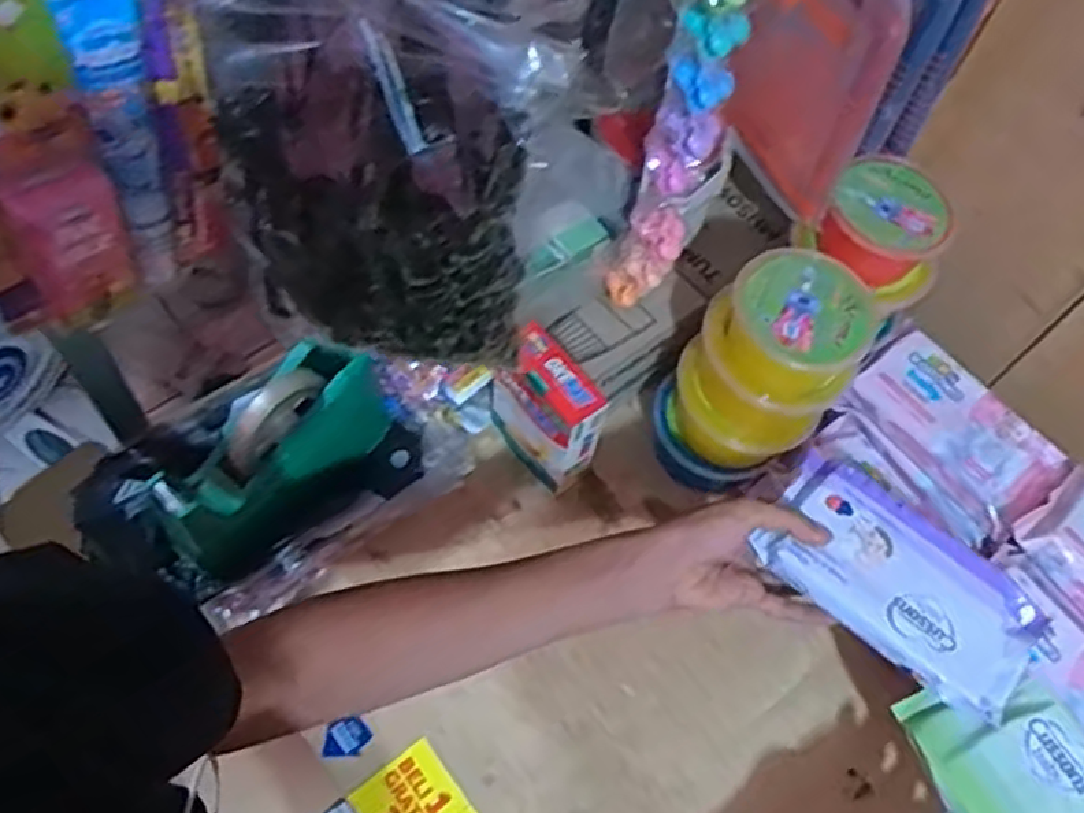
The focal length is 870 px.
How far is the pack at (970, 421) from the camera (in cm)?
71.3
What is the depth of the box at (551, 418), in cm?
71.5
